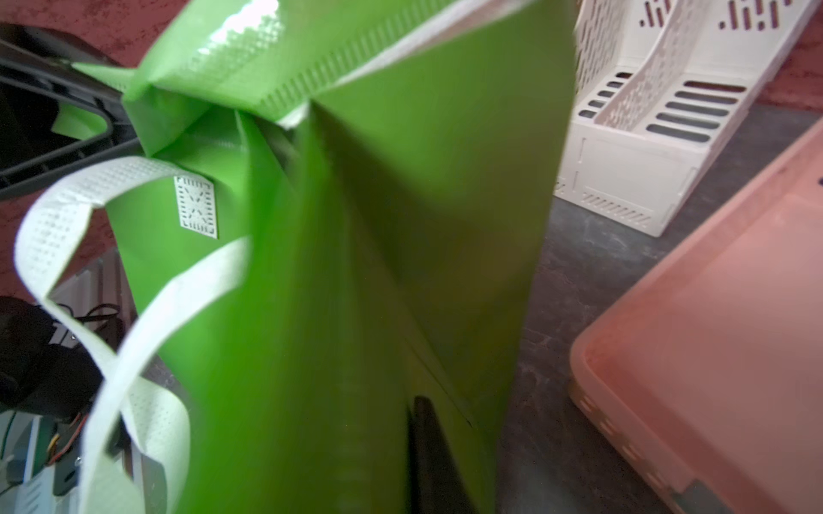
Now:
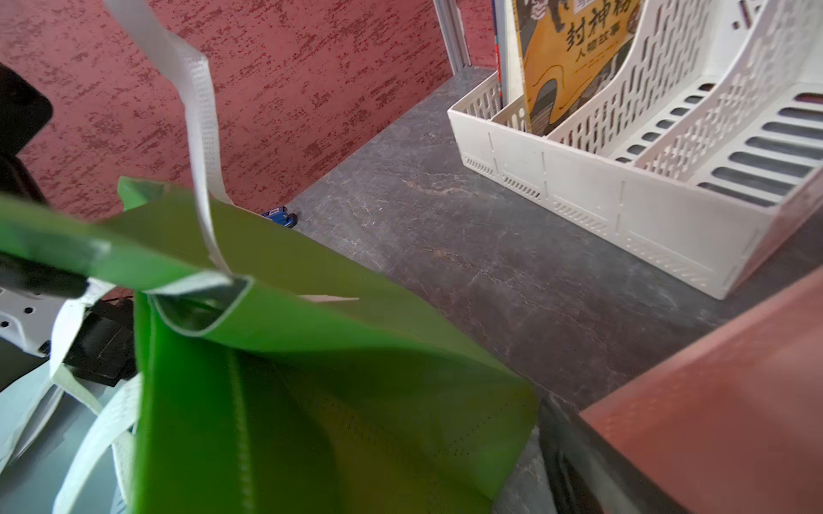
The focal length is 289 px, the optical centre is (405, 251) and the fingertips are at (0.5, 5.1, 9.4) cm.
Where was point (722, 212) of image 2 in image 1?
[666, 155]
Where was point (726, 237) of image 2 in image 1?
[666, 179]
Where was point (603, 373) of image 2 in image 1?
[578, 308]
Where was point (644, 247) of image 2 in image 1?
[596, 200]
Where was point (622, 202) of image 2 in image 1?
[580, 159]
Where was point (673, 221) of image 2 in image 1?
[624, 170]
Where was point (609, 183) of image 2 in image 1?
[572, 143]
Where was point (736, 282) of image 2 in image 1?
[670, 219]
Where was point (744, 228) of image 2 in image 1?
[681, 168]
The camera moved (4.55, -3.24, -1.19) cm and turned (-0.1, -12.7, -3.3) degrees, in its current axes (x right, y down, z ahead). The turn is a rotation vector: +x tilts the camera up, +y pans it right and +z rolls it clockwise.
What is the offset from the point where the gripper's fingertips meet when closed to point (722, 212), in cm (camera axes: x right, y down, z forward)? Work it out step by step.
In image 1: (666, 155)
Lens distortion: small
Without the rotation = (666, 155) rotated by (0.1, 12.7, 3.3) degrees = (822, 148)
Shift in x = 822 − 722 = 100 px
Pixels from centre = 822 − 405 = 417 px
Depth = (focal length × move right − pixels from centre × move ahead) / shift = (289 × 4.55 − 417 × (-1.19)) / 100 = (1314.95 − (-496.23)) / 100 = 1811.18 / 100 = 18.1 cm
Right of the camera = (x − centre x) × depth / focal length = (722 − 405) × 18.1 / 289 = 19.9 cm
Down from the camera = (y − centre y) × depth / focal length = (212 − 251) × 18.1 / 289 = -2.4 cm
From the fingertips = (right, down, depth) − fingertips = (19.9, -2.4, 18.1) − (0.5, 5.1, 9.4) = (19.4, -7.5, 8.7) cm
Between the fingers? no
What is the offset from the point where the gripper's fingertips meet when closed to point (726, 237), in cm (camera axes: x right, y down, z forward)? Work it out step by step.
In image 1: (666, 179)
Lens distortion: small
Without the rotation = (666, 179) rotated by (0.1, 12.7, 3.3) degrees = (820, 179)
Shift in x = 820 − 726 = 94 px
Pixels from centre = 820 − 405 = 415 px
Depth = (focal length × move right − pixels from centre × move ahead) / shift = (289 × 4.55 − 415 × (-1.19)) / 94 = (1314.95 − (-493.85)) / 94 = 1808.8 / 94 = 19.2 cm
Right of the camera ≈ 21.4 cm
Down from the camera ≈ -0.8 cm
From the fingertips = (right, down, depth) − fingertips = (21.4, -0.8, 19.2) − (0.5, 5.1, 9.4) = (20.9, -5.9, 9.8) cm
Between the fingers? no
